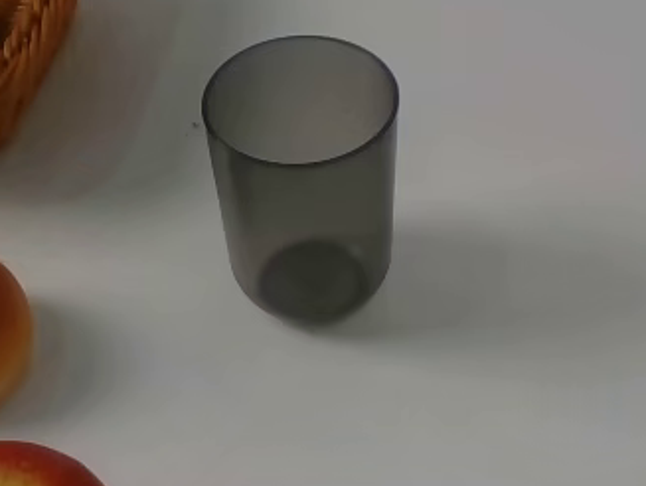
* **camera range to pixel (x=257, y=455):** 17.0 in.
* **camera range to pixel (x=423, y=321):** 18.5 in.
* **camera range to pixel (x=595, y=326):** 18.4 in.
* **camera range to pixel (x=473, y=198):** 20.2 in.
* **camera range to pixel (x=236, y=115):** 17.4 in.
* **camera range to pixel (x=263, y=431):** 17.2 in.
